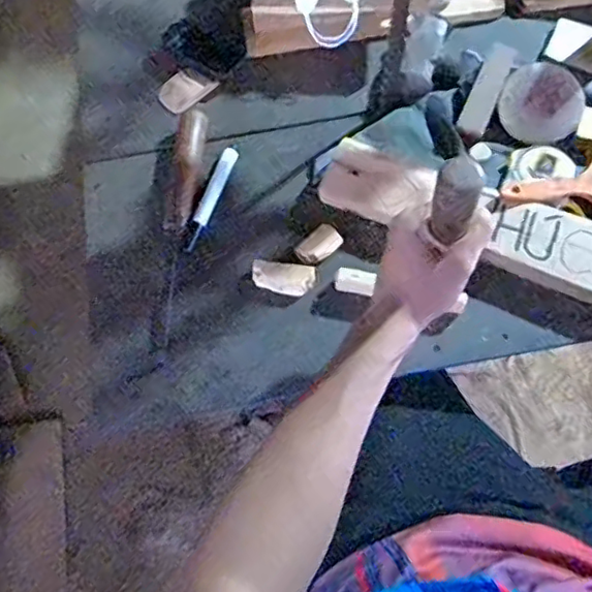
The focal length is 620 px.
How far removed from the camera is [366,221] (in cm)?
66.9

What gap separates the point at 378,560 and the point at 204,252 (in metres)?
0.349

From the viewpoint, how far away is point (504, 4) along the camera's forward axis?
797 mm

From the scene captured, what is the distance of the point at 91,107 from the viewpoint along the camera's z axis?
2.494ft

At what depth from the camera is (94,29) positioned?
81.8cm

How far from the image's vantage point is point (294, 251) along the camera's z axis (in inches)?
25.90

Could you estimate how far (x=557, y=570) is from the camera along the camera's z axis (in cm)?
50.7

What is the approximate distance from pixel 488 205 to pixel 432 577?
357mm

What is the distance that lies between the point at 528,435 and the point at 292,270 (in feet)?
2.938

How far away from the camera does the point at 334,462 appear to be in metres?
0.459

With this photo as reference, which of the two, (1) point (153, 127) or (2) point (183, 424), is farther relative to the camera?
(1) point (153, 127)

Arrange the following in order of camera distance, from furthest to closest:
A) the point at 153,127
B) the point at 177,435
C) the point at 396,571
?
the point at 153,127
the point at 177,435
the point at 396,571

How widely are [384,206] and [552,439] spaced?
897 millimetres

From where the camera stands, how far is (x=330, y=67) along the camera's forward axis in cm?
75.2

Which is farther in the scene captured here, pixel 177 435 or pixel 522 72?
pixel 522 72

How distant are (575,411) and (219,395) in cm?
100.0

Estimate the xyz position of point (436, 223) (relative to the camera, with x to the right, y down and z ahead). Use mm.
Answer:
(108, -56, 480)

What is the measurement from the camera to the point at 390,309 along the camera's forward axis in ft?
1.609

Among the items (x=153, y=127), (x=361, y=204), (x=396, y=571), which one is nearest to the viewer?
(x=396, y=571)

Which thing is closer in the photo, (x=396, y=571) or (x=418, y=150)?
(x=396, y=571)

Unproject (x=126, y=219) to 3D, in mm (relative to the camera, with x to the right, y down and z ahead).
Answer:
(-188, -85, 687)

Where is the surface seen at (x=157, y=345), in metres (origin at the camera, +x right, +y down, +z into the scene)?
(-0.140, 0.050, 0.631)

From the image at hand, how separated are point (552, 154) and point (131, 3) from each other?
57.7 centimetres
